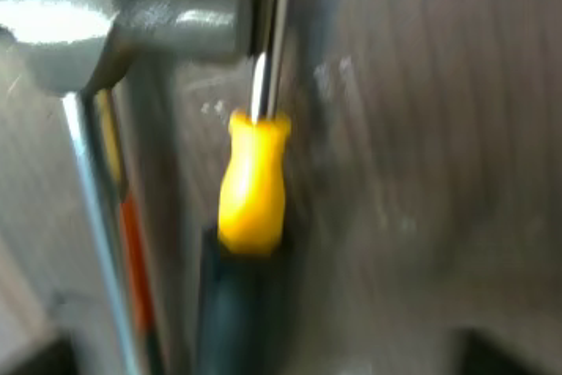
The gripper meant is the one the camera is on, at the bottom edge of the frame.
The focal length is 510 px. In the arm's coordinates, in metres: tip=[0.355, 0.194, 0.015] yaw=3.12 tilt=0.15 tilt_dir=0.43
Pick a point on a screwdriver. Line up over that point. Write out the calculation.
Screwdriver: pixel (244, 246)
Spot straight below the gripper: (270, 338)
Gap right in the image ≈ -0.005 m
Gap up in the image ≈ 0.020 m
Image right, in the arm's axes = (cos(yaw), sin(yaw)) = (cos(3.12), sin(3.12)) = (-1.000, 0.022)
Image up, in the arm's axes = (-sin(yaw), cos(yaw)) = (-0.022, -1.000)
Move = gap right × image right + gap up × image up = -0.005 × (-1.000, 0.022) + 0.020 × (-0.022, -1.000) = (0.005, -0.020) m
Goal = tip + move = (0.355, 0.194) + (0.005, -0.020) = (0.360, 0.174) m
Distance to move = √(0.005² + (-0.020)²) = 0.021 m
Already lined up (within 0.02 m)? 0.021 ≥ 0.02, so no
